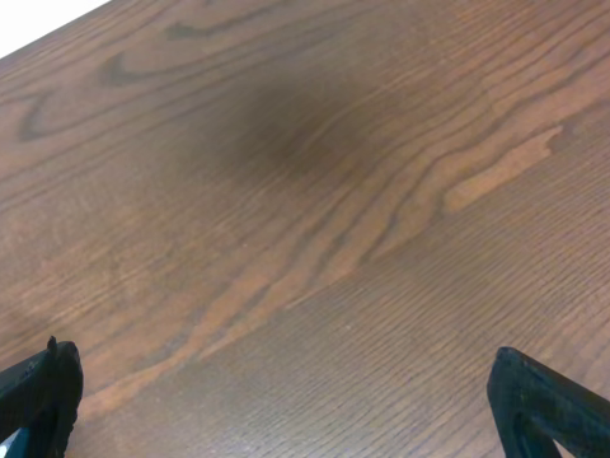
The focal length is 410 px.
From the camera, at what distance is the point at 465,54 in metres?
0.36

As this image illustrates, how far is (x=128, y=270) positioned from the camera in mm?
328

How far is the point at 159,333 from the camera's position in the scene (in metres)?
0.31

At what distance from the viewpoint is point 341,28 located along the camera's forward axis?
377mm

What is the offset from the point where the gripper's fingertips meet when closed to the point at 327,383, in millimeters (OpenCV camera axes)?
(21, 78, 205)

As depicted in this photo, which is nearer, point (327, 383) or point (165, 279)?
point (327, 383)

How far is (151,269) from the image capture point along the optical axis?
1.073ft

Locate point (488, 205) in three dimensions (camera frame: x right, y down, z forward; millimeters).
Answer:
(143, -18, 329)

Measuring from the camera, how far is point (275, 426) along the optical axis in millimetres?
294

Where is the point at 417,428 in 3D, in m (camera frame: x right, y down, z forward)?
(0.078, 0.139, 0.291)

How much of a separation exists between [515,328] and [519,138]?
0.500 ft

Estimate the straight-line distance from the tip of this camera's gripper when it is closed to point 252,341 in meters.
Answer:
0.22

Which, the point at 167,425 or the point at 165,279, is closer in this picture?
the point at 167,425

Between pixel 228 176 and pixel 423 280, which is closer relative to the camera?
pixel 423 280

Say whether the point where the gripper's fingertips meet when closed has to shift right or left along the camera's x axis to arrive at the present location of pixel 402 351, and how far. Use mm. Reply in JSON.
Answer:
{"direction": "right", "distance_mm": 75}

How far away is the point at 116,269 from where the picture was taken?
328 millimetres

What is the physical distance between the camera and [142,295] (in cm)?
32.2

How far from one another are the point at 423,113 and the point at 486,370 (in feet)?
0.68

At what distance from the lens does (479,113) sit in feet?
1.15

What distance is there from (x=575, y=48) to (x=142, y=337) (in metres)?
0.43

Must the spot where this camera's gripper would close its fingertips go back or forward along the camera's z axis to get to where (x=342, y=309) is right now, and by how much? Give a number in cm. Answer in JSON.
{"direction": "forward", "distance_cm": 21.8}

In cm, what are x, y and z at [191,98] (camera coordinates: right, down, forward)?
(-10.3, -11.7, 36.5)

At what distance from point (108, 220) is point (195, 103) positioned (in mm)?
127

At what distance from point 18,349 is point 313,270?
0.24 meters

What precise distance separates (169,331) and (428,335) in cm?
19.5

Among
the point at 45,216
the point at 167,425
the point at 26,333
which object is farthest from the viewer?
the point at 45,216

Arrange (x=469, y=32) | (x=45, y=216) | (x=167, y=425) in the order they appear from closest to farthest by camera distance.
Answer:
1. (x=167, y=425)
2. (x=45, y=216)
3. (x=469, y=32)
